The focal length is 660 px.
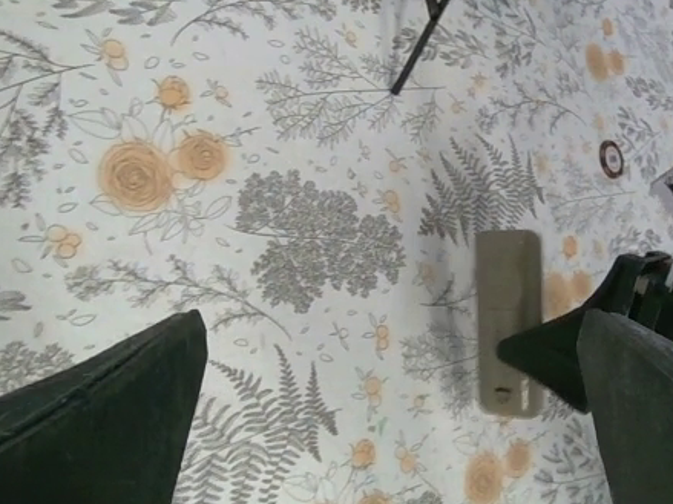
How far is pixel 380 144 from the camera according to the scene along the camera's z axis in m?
0.471

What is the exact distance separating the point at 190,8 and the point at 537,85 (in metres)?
0.330

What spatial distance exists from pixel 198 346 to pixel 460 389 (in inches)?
14.42

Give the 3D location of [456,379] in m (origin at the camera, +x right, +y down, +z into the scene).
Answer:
(0.089, 0.094, 0.483)

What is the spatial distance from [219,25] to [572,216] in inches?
14.16

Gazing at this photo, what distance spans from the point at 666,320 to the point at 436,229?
0.188 meters

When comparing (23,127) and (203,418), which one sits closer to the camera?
(23,127)

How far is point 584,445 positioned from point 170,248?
0.399m

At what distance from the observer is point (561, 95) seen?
0.609 metres

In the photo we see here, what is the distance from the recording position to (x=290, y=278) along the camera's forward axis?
16.34 inches

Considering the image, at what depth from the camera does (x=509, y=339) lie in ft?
1.420

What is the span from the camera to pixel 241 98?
412mm

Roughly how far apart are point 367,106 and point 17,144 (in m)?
0.227

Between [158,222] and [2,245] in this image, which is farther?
[158,222]

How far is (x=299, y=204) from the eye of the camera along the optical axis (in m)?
0.426

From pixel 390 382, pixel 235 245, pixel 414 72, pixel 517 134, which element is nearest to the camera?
pixel 235 245

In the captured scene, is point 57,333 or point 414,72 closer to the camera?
point 57,333

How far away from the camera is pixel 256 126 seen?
1.366 feet

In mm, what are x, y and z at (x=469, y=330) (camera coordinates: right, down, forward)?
(103, 60, 498)

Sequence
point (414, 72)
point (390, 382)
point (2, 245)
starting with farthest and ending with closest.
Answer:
point (414, 72) > point (390, 382) > point (2, 245)

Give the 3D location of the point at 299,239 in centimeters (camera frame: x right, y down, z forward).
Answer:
(-2.2, -0.8, 42.3)

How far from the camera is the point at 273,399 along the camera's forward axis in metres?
0.398

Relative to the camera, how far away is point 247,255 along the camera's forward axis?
401 mm
